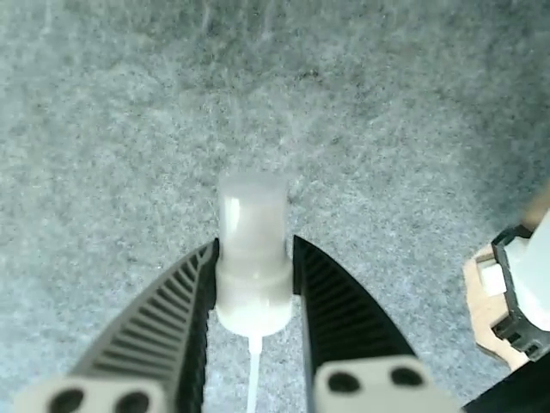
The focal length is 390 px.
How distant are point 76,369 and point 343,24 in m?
0.158

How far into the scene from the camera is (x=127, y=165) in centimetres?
19.4

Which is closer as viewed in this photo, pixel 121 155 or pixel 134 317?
pixel 134 317

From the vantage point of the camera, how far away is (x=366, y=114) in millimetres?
188

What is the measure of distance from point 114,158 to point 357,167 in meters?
0.122

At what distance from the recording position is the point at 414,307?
245 millimetres

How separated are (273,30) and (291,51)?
0.012 metres

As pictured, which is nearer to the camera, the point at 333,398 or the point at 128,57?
the point at 333,398

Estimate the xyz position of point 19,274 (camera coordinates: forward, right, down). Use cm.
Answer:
(21.5, -13.8, 3.9)

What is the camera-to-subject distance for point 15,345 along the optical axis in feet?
0.782

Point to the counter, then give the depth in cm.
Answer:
(387, 129), 19.2 cm

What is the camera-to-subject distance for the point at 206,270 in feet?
0.379

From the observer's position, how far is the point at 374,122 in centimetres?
19.0

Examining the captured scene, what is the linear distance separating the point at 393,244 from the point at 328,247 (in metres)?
0.037

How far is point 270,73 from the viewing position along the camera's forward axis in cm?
17.7

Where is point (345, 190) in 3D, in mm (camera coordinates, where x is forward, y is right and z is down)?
(208, 40, -7)

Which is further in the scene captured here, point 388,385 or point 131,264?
point 131,264

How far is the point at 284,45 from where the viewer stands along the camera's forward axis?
17.1 cm
